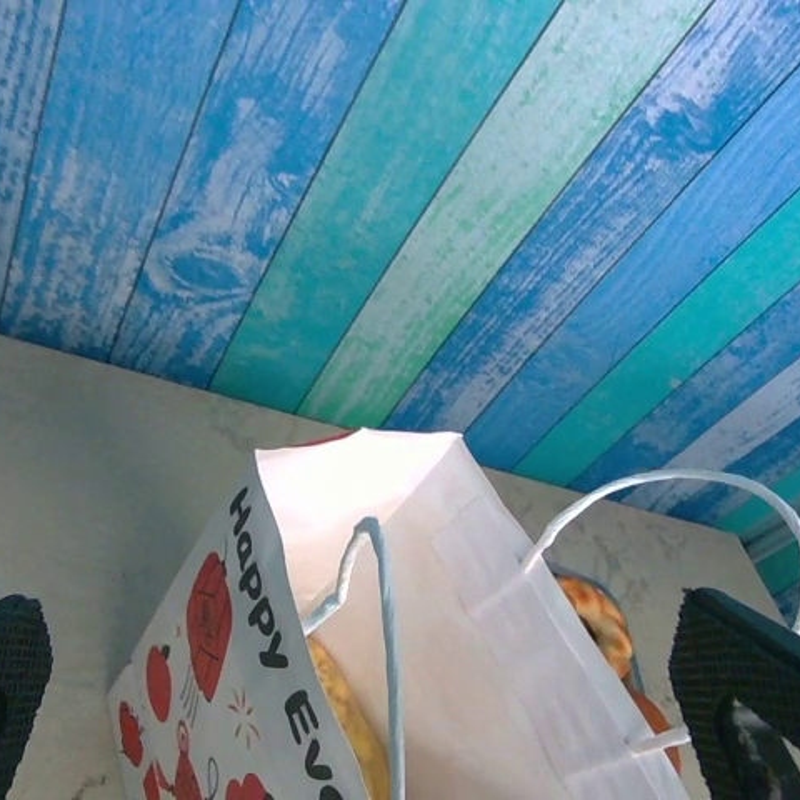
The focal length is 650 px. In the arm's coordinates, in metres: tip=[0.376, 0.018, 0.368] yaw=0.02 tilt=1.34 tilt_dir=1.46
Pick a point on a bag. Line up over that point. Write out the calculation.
Bag: pixel (512, 709)
Spot straight below the gripper: below the picture
Gap right in the picture: about 0.156 m
Gap up in the picture: about 0.073 m
Picture right, in the arm's axes = (cos(yaw), sin(yaw)) = (cos(0.02), sin(0.02)) = (1.000, 0.020)
Picture up, in the arm's axes = (-sin(yaw), cos(yaw)) = (-0.020, 1.000)
Move = gap right * picture right + gap up * picture up = 0.156 * (1.000, 0.020) + 0.073 * (-0.020, 1.000) = (0.155, 0.076) m
Target = tip + move = (0.376, 0.018) + (0.155, 0.076) = (0.531, 0.094) m
Distance to move = sqrt(0.155^2 + 0.076^2) = 0.173 m
Lined up already (within 0.02 m)? 0.173 >= 0.02, so no
